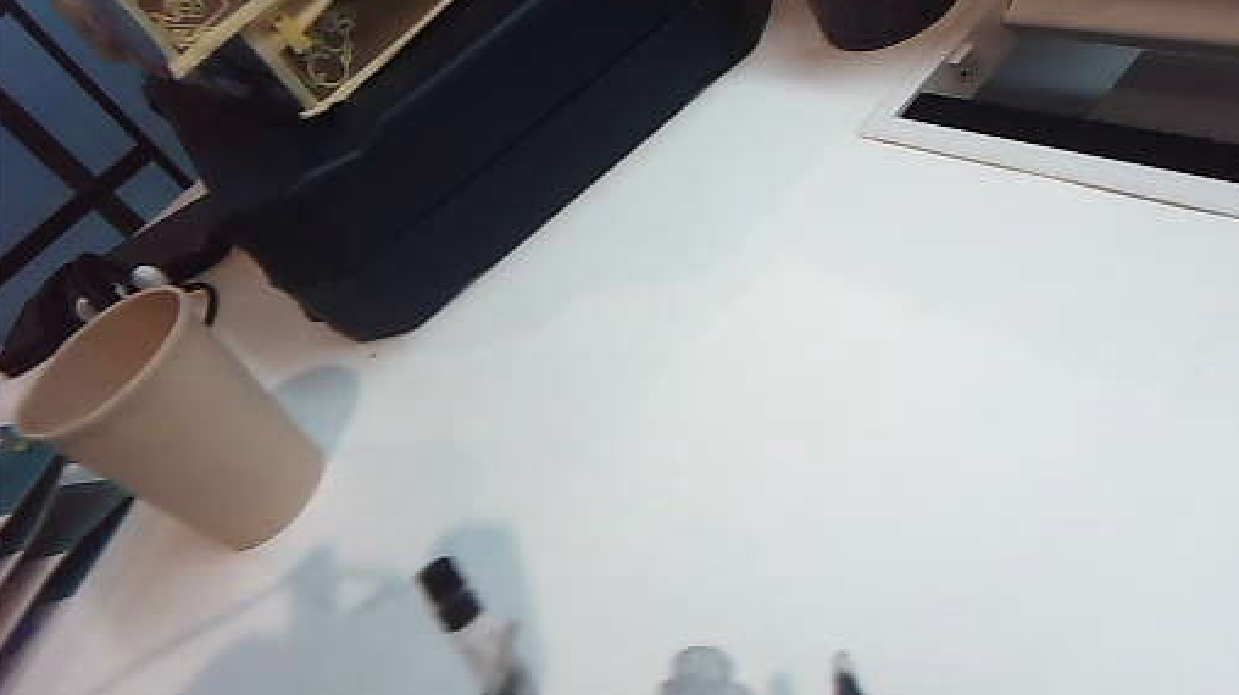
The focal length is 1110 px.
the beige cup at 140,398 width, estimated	64 mm
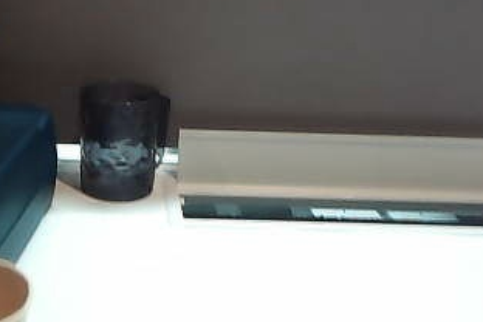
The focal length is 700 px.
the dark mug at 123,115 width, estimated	85 mm
